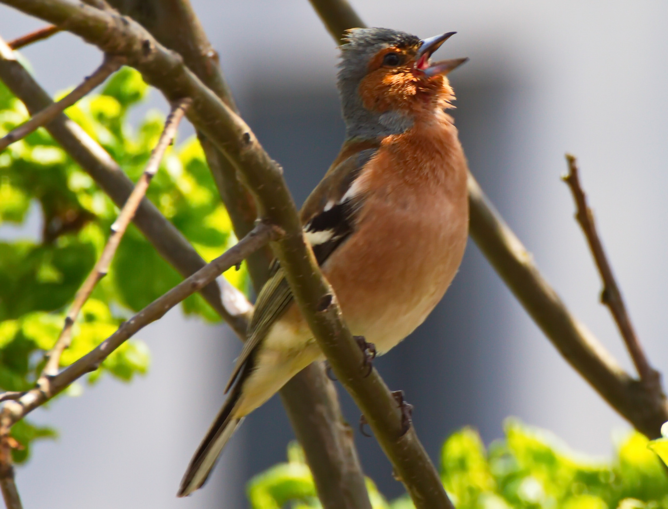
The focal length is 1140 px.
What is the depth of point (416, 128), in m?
0.327
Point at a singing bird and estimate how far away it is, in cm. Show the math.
Position in the image: (364, 222)
Edge pixels: (191, 492), (452, 35)
Apparent span = √((452 - 191)² + (492 - 35)²) = 526 px
True span ≈ 14.2 cm
Distance = focal length × true span / apparent span = 1140 × 14.2 / 526 = 30.8 cm
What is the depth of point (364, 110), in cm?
34.3
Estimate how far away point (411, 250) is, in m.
0.298
